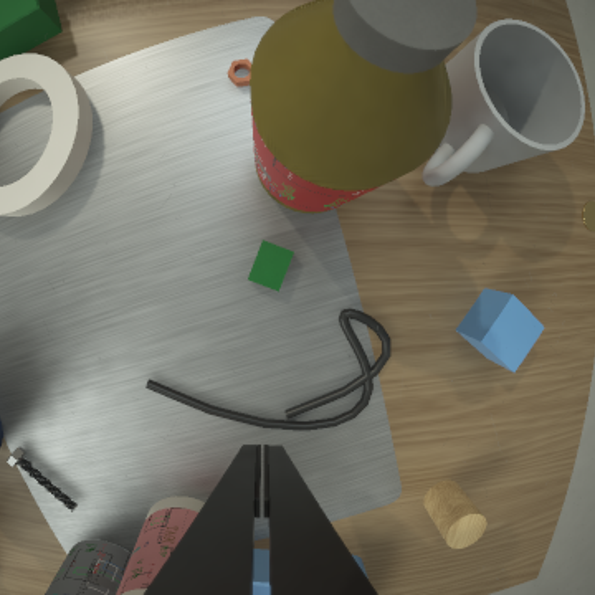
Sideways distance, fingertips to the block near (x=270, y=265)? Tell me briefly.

About 4mm to the right.

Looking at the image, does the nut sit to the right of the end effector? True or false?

False

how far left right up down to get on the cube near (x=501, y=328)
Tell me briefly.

The move is 148mm to the right and 29mm up.

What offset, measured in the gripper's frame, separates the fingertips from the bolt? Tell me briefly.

Looks like 174mm to the left, 94mm down and 102mm forward.

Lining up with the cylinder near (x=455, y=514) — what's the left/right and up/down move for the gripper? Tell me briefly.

Slide 133mm to the right and 103mm down.

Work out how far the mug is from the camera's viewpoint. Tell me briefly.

Around 222mm.

